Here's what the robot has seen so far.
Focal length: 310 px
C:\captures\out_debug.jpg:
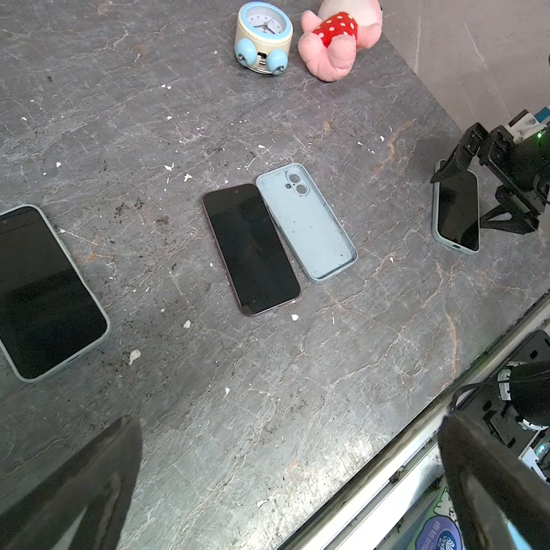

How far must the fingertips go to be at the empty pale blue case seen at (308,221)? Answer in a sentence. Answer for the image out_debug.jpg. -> I'd put it at 32 cm.
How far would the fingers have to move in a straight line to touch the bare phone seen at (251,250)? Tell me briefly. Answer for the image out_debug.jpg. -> Approximately 27 cm.
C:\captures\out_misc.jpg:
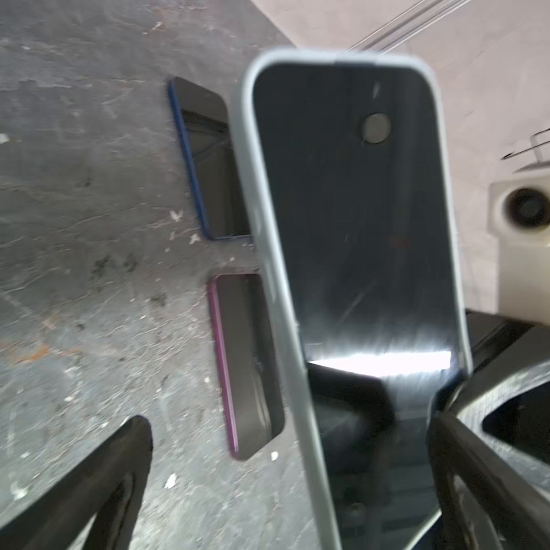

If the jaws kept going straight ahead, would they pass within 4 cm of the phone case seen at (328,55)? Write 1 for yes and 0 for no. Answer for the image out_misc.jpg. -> 0
